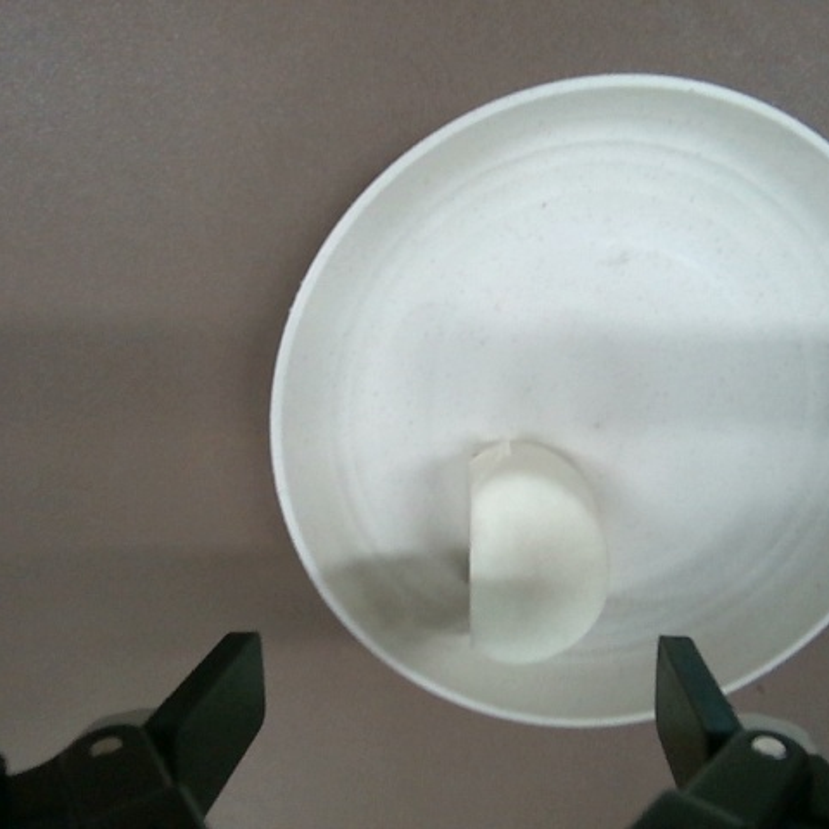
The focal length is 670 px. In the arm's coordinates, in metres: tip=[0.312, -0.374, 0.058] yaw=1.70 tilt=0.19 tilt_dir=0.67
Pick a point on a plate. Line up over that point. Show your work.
Plate: pixel (721, 310)
Spot straight below the gripper: (451, 558)
Gap right in the picture ~ 0.087 m
Gap up in the picture ~ 0.081 m
Picture right, in the arm's axes = (cos(yaw), sin(yaw)) = (cos(1.70), sin(1.70)) = (-0.129, 0.992)
Picture up, in the arm's axes = (-sin(yaw), cos(yaw)) = (-0.992, -0.129)
Move = gap right * picture right + gap up * picture up = 0.087 * (-0.129, 0.992) + 0.081 * (-0.992, -0.129) = (-0.092, 0.076) m
Goal = tip + move = (0.312, -0.374) + (-0.092, 0.076) = (0.220, -0.298) m
Distance to move = sqrt((-0.092)**2 + 0.076**2) = 0.119 m
Lined up before moving (within 0.02 m)? 0.119 >= 0.02, so no
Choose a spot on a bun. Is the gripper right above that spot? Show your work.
Bun: pixel (536, 570)
Spot straight below the gripper: (451, 558)
Gap right in the picture ~ 0.024 m
Gap up in the picture ~ 0.011 m
Picture right, in the arm's axes = (cos(yaw), sin(yaw)) = (cos(1.70), sin(1.70)) = (-0.129, 0.992)
Picture up, in the arm's axes = (-sin(yaw), cos(yaw)) = (-0.992, -0.129)
Move = gap right * picture right + gap up * picture up = 0.024 * (-0.129, 0.992) + 0.011 * (-0.992, -0.129) = (-0.014, 0.022) m
Goal = tip + move = (0.312, -0.374) + (-0.014, 0.022) = (0.298, -0.352) m
Distance to move = sqrt((-0.014)**2 + 0.022**2) = 0.026 m
Lined up (within 0.02 m)? 0.026 >= 0.02, so no
